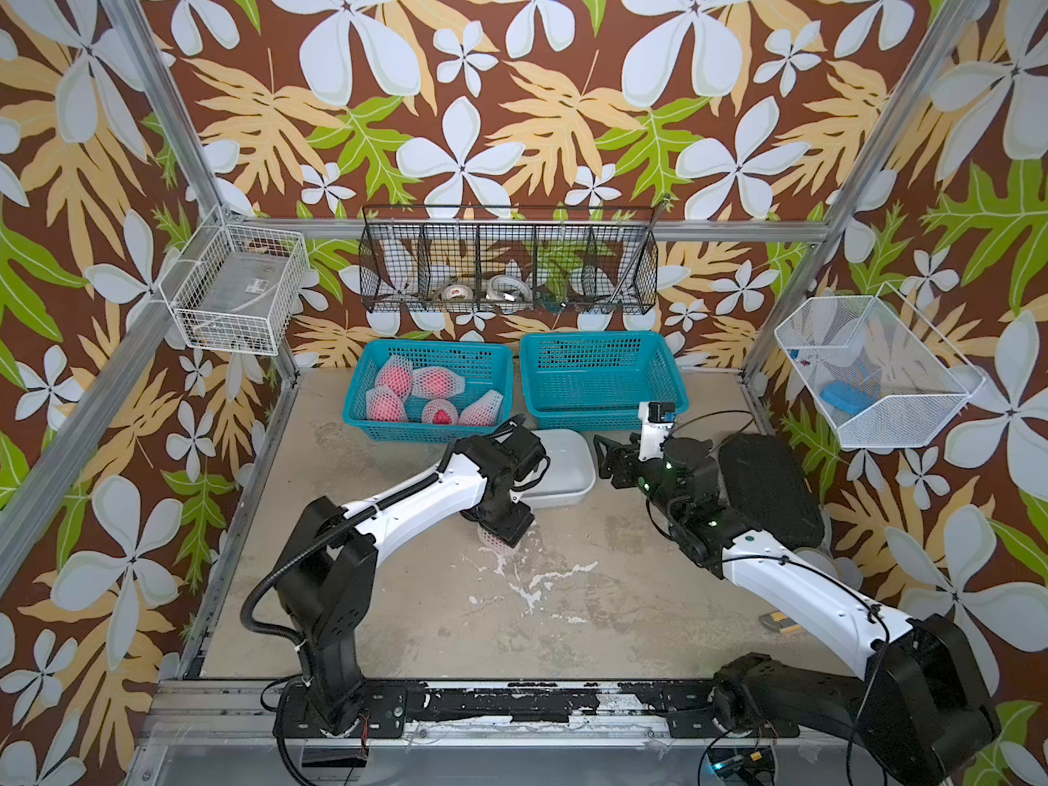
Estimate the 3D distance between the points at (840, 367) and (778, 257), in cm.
26.7
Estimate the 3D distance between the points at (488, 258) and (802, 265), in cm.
66.7
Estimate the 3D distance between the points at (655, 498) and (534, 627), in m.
0.331
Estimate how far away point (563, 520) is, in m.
0.967
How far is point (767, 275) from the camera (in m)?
1.053
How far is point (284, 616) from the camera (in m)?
0.521
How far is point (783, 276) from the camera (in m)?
1.060
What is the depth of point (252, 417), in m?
1.107
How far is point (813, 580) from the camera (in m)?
0.509
